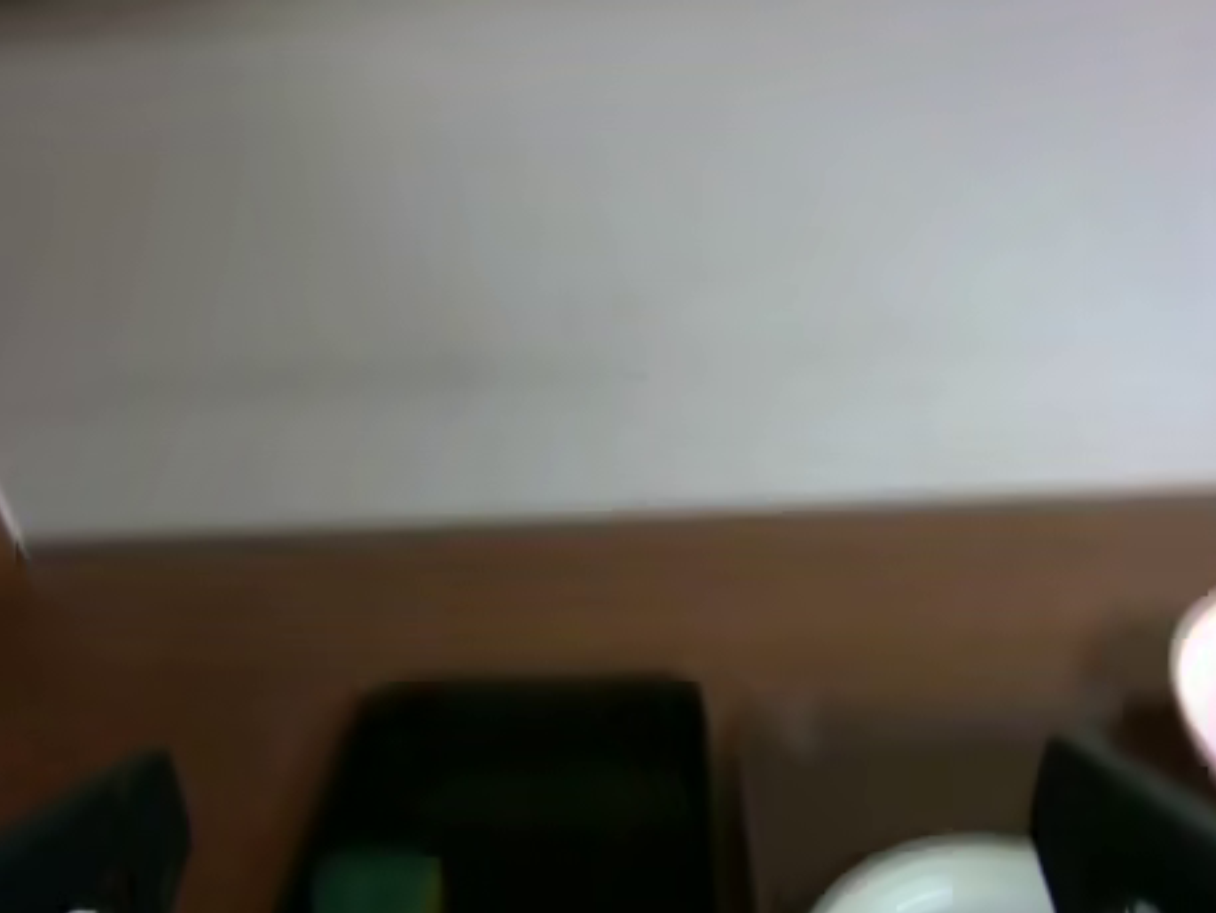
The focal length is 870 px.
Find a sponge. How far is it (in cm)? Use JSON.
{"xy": [379, 893], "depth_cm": 36.5}
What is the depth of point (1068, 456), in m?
0.636
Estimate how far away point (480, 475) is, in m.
0.654
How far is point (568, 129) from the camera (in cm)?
52.8
